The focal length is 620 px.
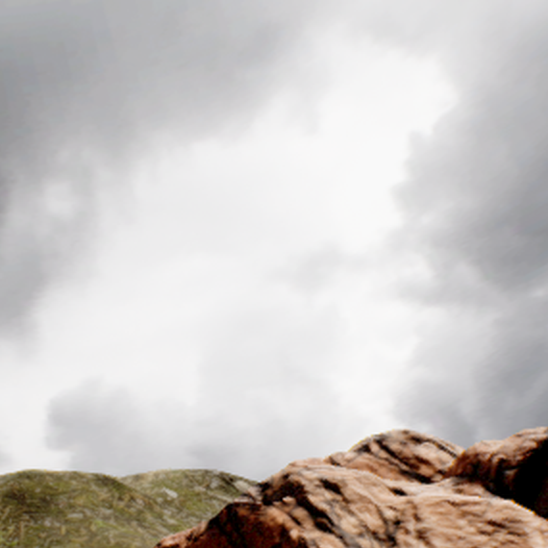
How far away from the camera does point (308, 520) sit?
2394 centimetres

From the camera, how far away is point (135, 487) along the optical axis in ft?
148

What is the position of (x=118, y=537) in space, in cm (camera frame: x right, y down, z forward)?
(-888, 1523, 3215)

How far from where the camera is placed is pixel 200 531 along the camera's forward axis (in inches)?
1016

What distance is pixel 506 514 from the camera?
2327cm

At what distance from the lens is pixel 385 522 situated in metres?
24.4

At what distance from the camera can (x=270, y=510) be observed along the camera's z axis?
24733mm

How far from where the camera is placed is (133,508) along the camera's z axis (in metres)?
38.5

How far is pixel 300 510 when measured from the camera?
24473 millimetres

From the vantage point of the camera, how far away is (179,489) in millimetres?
44558

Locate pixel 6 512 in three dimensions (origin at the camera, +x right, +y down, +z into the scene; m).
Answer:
(-17.14, 15.37, 35.33)

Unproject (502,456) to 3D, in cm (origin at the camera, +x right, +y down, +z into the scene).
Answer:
(1013, 854, 2817)
